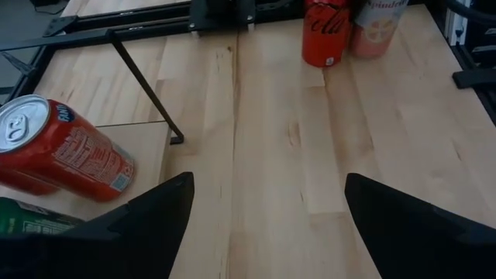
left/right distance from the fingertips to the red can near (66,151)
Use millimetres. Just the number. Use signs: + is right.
-163
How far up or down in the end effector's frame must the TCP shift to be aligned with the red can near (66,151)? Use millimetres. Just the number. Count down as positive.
23
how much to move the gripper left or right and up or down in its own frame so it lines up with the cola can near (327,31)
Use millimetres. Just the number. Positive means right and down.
(95, -81)
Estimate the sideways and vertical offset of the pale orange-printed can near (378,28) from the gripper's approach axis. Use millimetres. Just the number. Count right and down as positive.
(163, -85)
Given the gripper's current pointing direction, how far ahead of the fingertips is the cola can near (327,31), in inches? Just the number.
10.9
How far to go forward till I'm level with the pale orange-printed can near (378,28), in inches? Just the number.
10.7
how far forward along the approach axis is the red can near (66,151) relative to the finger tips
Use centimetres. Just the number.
9.5
